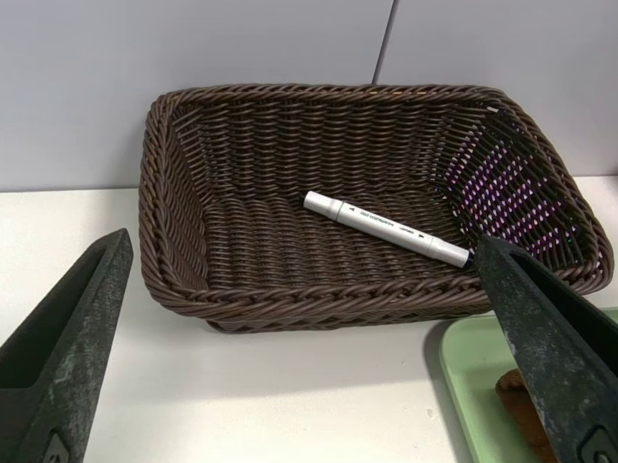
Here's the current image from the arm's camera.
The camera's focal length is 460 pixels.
Q: What is the longest measurement of the dark brown basket?
A: It's 29.5 cm long.
Q: Does the dark brown basket measure less than 9 cm from side to side?
A: No.
Q: What distance separates the white pen from the camera?
A: Approximately 39.4 cm.
